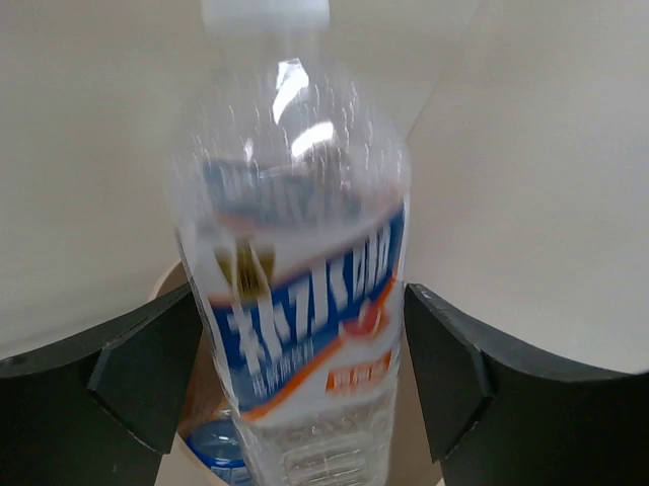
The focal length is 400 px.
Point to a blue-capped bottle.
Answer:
[218,446]

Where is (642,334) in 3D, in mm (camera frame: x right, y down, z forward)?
(361, 97, 436)

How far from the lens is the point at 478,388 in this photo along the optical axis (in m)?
0.079

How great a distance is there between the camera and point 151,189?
0.375 metres

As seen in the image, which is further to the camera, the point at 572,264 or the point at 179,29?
the point at 572,264

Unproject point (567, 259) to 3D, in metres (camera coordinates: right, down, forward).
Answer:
(0.300, 0.015, 0.473)

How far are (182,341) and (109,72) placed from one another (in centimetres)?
24.0

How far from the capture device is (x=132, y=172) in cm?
34.9

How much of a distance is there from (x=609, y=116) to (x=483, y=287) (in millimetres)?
253

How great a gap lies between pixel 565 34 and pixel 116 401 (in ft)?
1.734

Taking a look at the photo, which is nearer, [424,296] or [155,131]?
[424,296]

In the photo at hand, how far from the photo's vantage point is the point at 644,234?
415 mm

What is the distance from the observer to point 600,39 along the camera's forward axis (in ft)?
1.325

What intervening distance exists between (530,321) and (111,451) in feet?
1.794

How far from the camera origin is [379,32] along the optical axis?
0.419m

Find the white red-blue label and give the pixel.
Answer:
(305, 294)

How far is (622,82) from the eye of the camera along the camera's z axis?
1.311 ft

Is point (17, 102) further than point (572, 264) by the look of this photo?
No

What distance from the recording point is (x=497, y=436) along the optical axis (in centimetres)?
7.1
